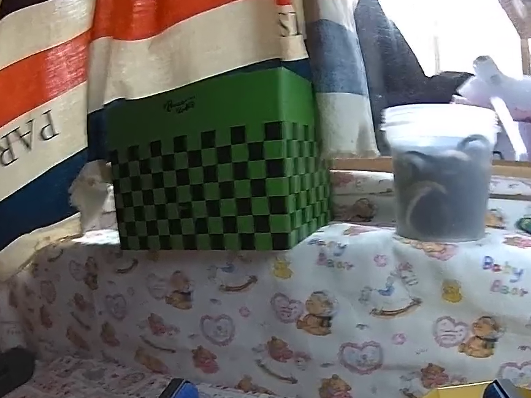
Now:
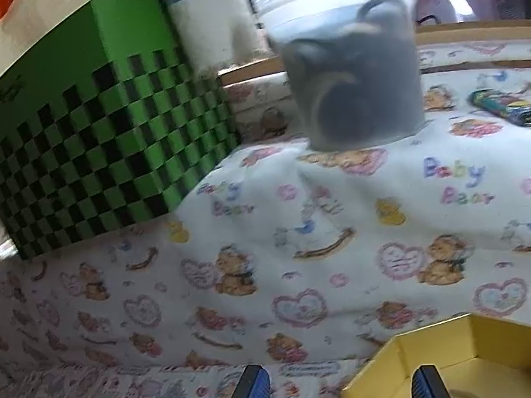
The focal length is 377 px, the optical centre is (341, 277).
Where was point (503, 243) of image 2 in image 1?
[527, 329]
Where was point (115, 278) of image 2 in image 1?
[204, 293]
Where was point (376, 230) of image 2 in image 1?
[437, 304]
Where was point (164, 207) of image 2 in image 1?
[285, 244]
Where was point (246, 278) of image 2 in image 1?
[326, 321]
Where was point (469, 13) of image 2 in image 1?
[525, 153]
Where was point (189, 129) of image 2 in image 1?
[310, 194]
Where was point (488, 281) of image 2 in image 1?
[510, 360]
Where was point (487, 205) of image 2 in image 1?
[522, 297]
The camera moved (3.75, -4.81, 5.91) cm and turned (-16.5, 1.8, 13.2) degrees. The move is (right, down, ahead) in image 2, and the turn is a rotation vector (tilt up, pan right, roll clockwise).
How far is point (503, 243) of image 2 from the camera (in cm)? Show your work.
Same point in image 1: (527, 329)
Lens distortion: too large to triangulate
Estimated depth ≈ 20.1 cm
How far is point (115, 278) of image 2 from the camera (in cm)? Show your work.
Same point in image 1: (204, 293)
Lens distortion: too large to triangulate
Estimated depth ≈ 25.0 cm
